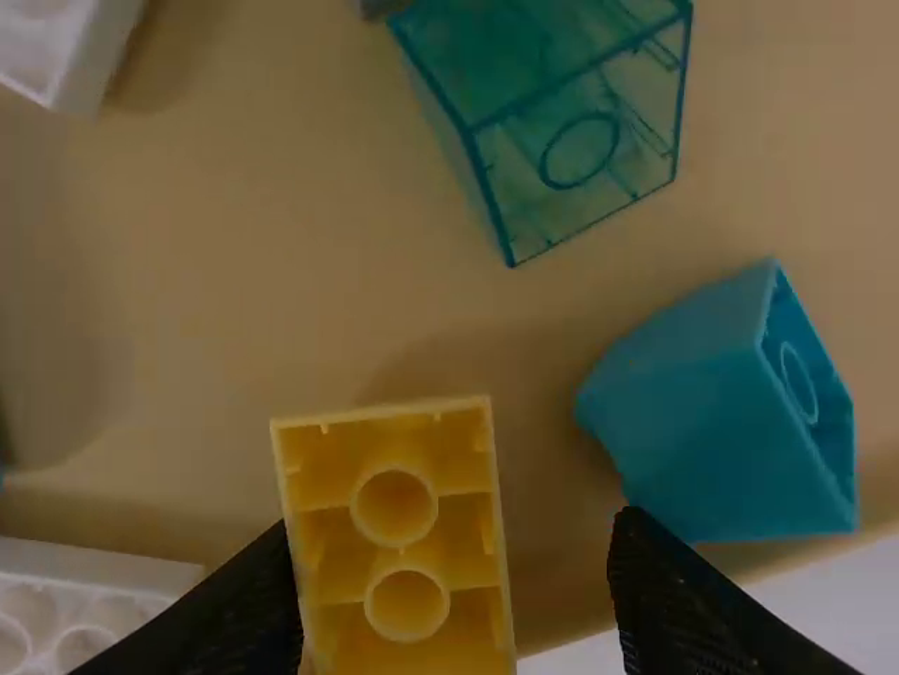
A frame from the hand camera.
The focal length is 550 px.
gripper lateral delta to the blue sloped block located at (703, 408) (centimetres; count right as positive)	3.4
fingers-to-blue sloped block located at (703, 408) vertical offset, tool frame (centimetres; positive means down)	-3.0
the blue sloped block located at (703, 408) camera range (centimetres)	7.8
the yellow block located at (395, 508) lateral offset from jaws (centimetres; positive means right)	-1.0
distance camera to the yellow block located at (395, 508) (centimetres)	8.2
